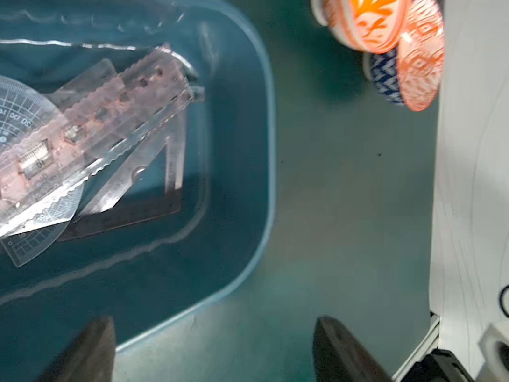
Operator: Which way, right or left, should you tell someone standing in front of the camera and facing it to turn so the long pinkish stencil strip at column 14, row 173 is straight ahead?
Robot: right
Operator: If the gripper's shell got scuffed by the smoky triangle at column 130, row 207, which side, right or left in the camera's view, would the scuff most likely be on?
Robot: left
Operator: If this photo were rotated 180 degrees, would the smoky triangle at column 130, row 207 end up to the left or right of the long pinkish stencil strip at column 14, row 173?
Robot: left
